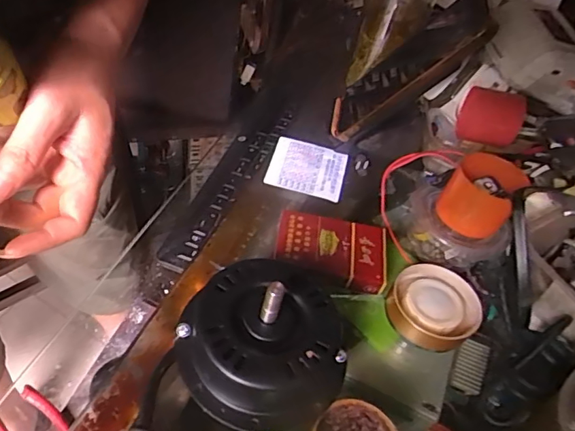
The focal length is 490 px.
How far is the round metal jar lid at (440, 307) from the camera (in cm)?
37.3
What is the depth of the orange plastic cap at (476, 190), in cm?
38.2
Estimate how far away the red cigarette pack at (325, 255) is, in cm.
39.8
